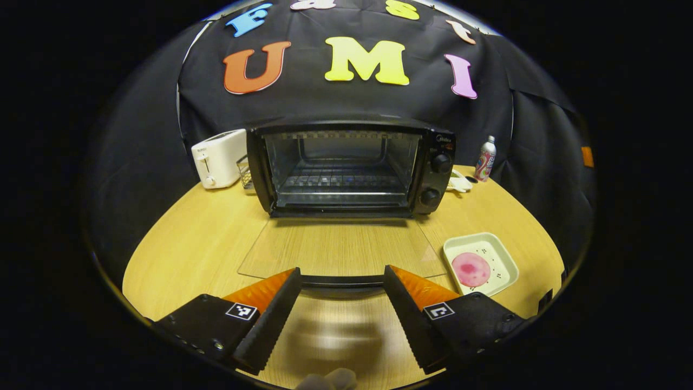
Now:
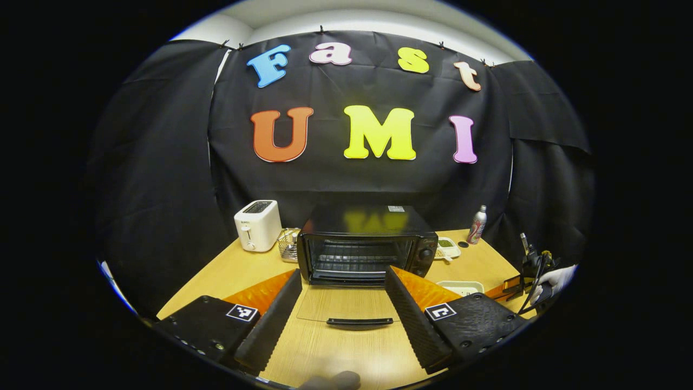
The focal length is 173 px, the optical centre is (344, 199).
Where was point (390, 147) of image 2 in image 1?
[379, 71]
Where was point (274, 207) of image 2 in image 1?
[239, 134]
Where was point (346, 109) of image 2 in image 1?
[328, 40]
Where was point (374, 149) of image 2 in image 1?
[361, 72]
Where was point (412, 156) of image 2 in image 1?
[405, 81]
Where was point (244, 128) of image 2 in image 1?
[216, 71]
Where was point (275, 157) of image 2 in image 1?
[247, 88]
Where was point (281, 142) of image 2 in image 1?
[253, 74]
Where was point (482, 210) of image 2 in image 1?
[490, 141]
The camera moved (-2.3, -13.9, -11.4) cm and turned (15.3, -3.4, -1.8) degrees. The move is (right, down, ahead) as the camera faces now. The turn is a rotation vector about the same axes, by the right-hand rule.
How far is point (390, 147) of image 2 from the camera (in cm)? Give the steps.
Match in image 1: (379, 71)
Lens distortion: too large to triangulate
Depth by eye ≈ 69.9 cm
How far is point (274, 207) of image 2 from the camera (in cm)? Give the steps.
Match in image 1: (239, 134)
Lens distortion: too large to triangulate
Depth by eye ≈ 61.1 cm
